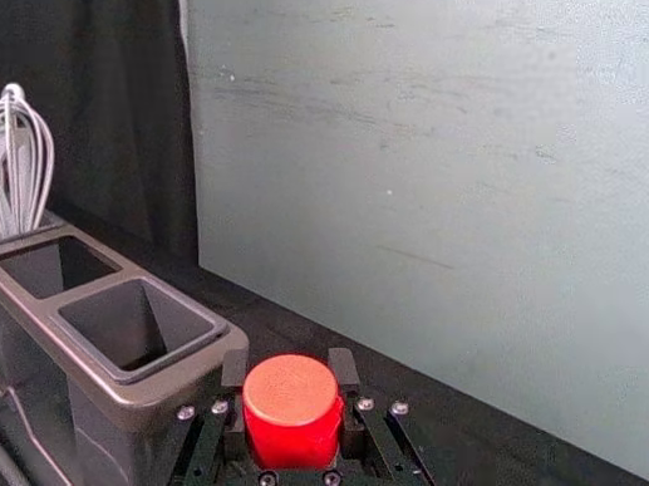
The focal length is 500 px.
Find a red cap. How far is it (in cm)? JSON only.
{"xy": [293, 401], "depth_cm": 13.3}
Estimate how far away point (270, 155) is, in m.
0.881
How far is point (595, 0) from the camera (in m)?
0.523
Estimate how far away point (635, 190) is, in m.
0.541
